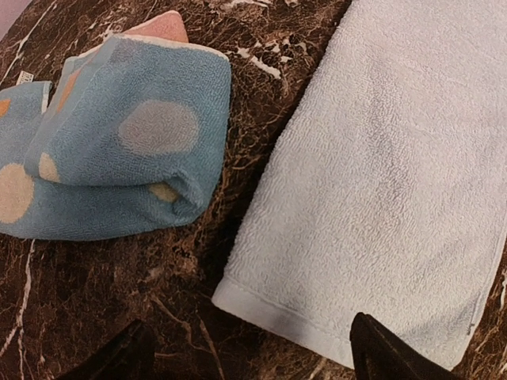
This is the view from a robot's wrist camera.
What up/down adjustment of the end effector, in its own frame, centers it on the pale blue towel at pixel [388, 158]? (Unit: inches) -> up 1.8
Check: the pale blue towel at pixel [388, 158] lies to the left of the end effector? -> no
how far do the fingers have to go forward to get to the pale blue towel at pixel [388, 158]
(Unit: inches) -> 3.0
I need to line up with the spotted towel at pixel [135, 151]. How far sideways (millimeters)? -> left 59
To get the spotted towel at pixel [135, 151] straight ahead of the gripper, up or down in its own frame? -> up
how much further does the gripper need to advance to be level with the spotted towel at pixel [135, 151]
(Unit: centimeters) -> 6.4
